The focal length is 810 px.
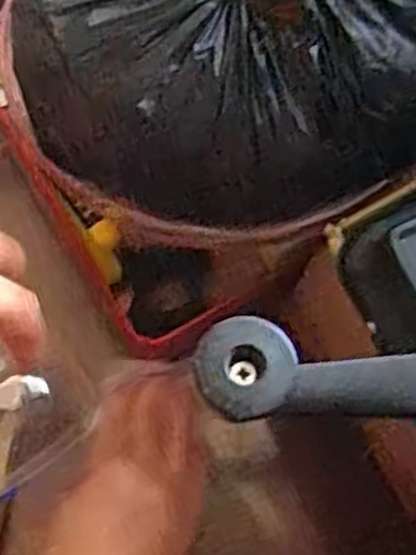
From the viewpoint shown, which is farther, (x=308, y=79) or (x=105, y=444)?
(x=105, y=444)

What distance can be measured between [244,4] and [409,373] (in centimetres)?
15.5

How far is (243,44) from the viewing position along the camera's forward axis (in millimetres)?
324

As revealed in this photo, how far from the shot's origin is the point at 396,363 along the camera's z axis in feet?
0.943

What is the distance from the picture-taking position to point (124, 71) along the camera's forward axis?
1.061ft

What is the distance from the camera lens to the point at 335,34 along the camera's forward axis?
0.316 meters

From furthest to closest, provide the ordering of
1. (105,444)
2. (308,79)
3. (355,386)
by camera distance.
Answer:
1. (105,444)
2. (308,79)
3. (355,386)

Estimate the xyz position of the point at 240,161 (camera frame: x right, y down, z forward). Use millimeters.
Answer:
(14, -51, 354)

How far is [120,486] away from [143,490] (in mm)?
11

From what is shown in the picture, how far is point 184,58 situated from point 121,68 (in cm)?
2.6

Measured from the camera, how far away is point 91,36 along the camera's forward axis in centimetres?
32.6

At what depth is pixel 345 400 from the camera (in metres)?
0.289

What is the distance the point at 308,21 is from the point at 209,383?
15.3 cm

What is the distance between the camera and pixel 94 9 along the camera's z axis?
326 millimetres

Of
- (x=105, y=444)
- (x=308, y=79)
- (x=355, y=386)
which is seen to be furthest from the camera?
(x=105, y=444)

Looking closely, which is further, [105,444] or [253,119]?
[105,444]

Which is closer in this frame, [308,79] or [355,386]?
[355,386]

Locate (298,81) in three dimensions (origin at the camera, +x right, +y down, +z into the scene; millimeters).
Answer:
(37, -80, 327)

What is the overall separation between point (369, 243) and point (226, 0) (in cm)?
11.5

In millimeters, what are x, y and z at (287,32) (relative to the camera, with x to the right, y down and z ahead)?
(32, -98, 319)

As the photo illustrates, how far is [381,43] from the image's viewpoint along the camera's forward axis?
31.7 centimetres

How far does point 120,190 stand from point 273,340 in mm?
146

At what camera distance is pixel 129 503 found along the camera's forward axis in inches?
15.98
